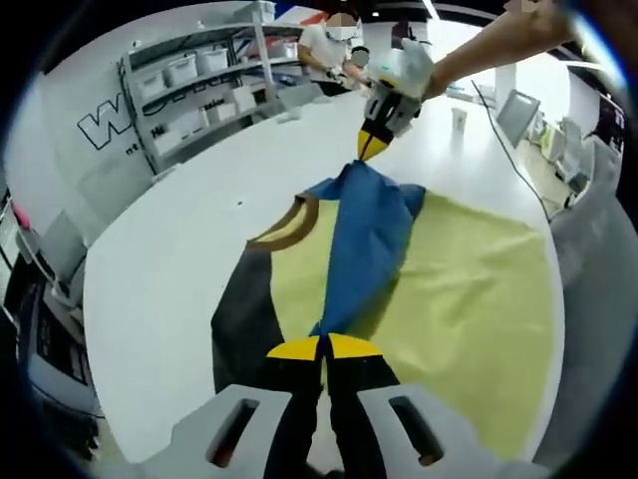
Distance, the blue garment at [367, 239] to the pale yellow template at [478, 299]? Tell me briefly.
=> roughly 6.0 inches
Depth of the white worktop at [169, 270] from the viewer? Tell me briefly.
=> Maybe 11.3 inches.
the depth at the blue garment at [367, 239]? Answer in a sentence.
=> It's 8.8 inches away.
